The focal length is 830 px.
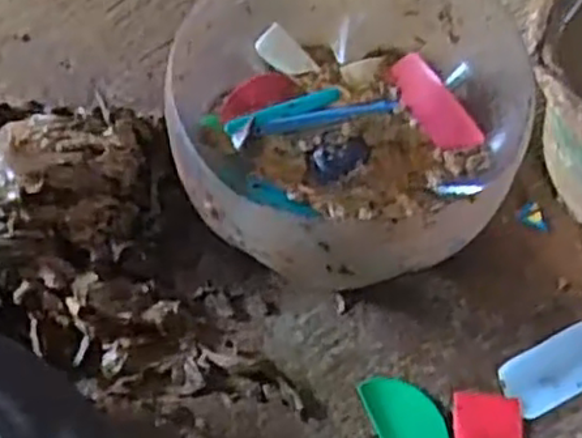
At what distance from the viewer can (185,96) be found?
630mm

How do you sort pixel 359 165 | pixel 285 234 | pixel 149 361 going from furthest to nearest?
pixel 359 165 → pixel 149 361 → pixel 285 234

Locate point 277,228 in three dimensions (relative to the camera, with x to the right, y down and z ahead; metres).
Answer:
(-0.009, 0.006, 0.514)

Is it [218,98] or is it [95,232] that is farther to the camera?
[218,98]

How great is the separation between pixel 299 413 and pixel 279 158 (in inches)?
7.61

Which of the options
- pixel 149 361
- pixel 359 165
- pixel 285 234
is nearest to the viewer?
pixel 285 234

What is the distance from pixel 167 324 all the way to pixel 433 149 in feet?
0.80

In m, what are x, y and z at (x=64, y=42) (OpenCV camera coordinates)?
(-0.197, -0.153, 0.707)

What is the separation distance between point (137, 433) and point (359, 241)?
0.20 m

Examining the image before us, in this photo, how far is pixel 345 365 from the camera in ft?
1.94

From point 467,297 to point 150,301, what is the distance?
232mm

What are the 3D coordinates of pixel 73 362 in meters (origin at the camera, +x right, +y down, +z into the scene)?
(-0.152, 0.100, 0.575)

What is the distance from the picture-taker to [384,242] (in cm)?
51.0

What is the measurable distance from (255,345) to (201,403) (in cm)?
5.5

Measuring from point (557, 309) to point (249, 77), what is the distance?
29.4 cm

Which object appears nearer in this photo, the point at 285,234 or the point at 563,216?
the point at 285,234

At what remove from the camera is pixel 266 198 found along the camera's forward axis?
2.021ft

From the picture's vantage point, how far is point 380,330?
1.984 feet

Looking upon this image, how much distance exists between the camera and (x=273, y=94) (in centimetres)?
66.8

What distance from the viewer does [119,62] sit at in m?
0.70

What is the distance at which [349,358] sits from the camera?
1.945ft

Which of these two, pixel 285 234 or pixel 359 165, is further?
pixel 359 165

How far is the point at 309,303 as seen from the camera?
611mm
